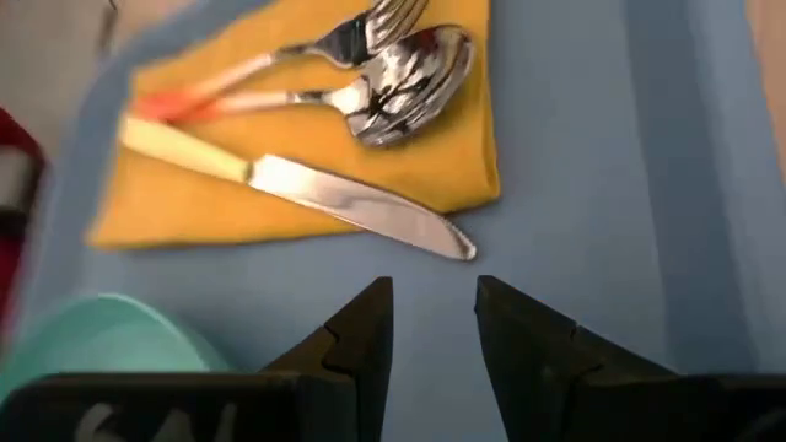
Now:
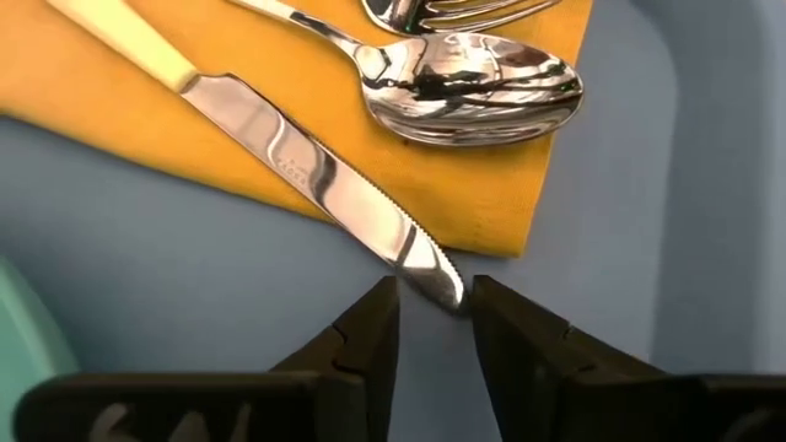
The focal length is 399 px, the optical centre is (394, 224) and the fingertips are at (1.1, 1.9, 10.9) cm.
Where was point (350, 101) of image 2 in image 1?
[343, 136]
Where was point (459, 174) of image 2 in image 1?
[426, 153]
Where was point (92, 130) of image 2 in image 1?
[212, 232]
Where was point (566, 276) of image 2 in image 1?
[551, 201]
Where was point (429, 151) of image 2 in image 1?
[404, 146]
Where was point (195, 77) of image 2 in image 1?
[250, 166]
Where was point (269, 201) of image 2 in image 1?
[322, 233]
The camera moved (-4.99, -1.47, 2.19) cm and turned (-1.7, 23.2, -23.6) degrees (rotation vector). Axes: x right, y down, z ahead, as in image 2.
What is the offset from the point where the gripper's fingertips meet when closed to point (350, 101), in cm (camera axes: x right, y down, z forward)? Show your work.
In image 1: (343, 136)
Lens distortion: small
Without the rotation = (343, 136) rotated by (1.7, -23.2, 23.6) degrees = (215, 61)
Parallax in x = 215 - 350 = -135 px
Pixels from centre = 215 - 394 = -179 px
Depth = (focal length × move right - pixels from centre × move ahead) / parallax = (399 × (-4.99) - (-179) × 2.19) / (-135) = (-1991.01 - (-392.01)) / (-135) = -1599 / (-135) = 11.8 cm
Right of the camera = (x - centre x) × depth / focal length = (350 - 394) × 11.8 / 399 = -1.3 cm
Down from the camera = (y - centre y) × depth / focal length = (101 - 224) × 11.8 / 399 = -3.6 cm
Offset = (right, down, depth) - fingertips = (-1.3, -3.6, 11.8) - (1.1, 1.9, 10.9) = (-2.4, -5.5, 0.9) cm
Between the fingers? no
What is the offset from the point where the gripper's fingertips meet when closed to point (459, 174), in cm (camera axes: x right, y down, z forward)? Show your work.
In image 1: (426, 153)
Lens distortion: small
Without the rotation = (426, 153) rotated by (1.7, -23.2, 23.6) degrees = (295, 124)
Parallax in x = 295 - 459 = -164 px
Pixels from centre = 295 - 394 = -99 px
Depth = (focal length × move right - pixels from centre × move ahead) / parallax = (399 × (-4.99) - (-99) × 2.19) / (-164) = (-1991.01 - (-216.81)) / (-164) = -1774.2 / (-164) = 10.8 cm
Right of the camera = (x - centre x) × depth / focal length = (459 - 394) × 10.8 / 399 = 1.8 cm
Down from the camera = (y - centre y) × depth / focal length = (174 - 224) × 10.8 / 399 = -1.4 cm
Offset = (right, down, depth) - fingertips = (1.8, -1.4, 10.8) - (1.1, 1.9, 10.9) = (0.7, -3.3, -0.1) cm
Between the fingers? no
